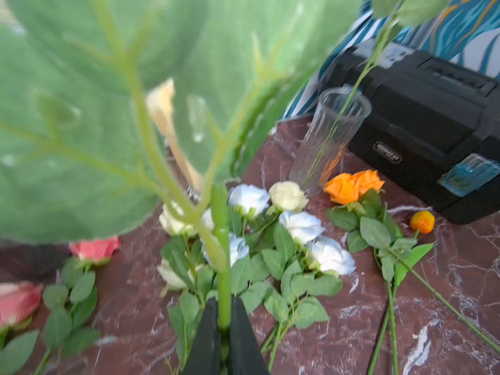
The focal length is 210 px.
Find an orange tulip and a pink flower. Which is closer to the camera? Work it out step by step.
Orange tulip: pixel (341, 189), depth ≈ 42.5 cm
Pink flower: pixel (12, 302), depth ≈ 30.5 cm
Comparison: 30.5 < 42.5
Closer to the camera: pink flower
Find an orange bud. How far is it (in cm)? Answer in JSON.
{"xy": [422, 220], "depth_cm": 41.5}
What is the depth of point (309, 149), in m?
0.397
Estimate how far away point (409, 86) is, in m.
0.410
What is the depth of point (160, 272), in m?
0.347
